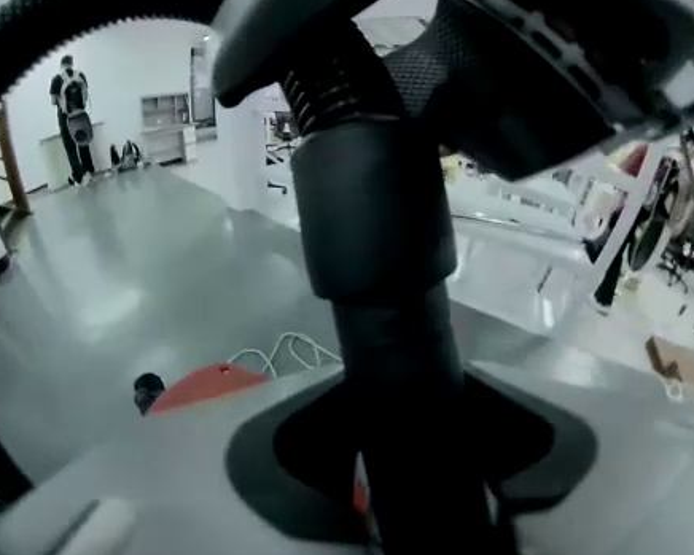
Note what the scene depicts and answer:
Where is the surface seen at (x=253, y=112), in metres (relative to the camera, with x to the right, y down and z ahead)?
(-0.624, -0.981, 1.286)

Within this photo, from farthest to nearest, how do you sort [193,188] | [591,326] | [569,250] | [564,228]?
[193,188], [591,326], [564,228], [569,250]

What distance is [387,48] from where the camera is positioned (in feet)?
3.565

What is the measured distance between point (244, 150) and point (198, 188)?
94.8 cm

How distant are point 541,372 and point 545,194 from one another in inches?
40.51

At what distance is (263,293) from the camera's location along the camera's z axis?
41.65 inches

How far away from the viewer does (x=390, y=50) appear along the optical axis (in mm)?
1086

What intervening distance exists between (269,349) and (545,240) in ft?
3.743

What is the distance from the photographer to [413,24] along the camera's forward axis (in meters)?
0.631

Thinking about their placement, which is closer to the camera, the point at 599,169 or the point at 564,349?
the point at 599,169

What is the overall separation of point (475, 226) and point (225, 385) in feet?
3.012

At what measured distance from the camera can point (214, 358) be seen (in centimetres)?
81.1

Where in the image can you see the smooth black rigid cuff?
(376, 237)

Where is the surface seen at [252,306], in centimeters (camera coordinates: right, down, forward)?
(-38.6, 12.0, 99.8)

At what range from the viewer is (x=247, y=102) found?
1.230 metres

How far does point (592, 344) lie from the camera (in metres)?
1.083

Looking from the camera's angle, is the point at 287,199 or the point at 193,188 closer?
the point at 193,188

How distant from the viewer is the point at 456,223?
876 millimetres
